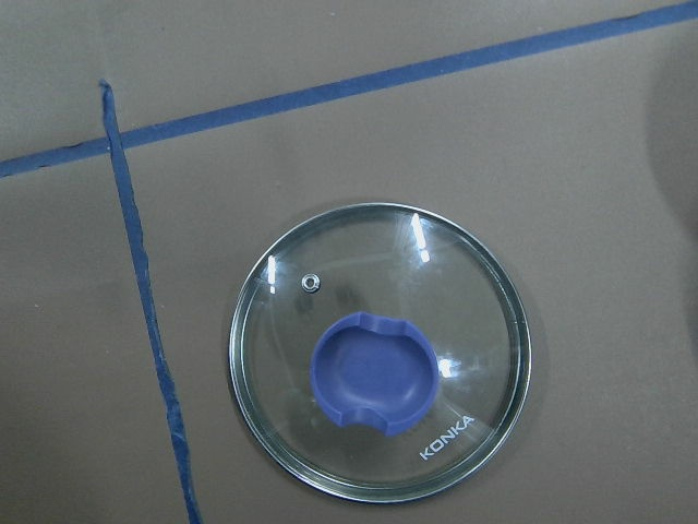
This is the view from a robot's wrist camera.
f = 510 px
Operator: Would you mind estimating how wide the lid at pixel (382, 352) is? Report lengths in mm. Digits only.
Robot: 174
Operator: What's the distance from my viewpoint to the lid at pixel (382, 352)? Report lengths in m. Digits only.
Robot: 0.254
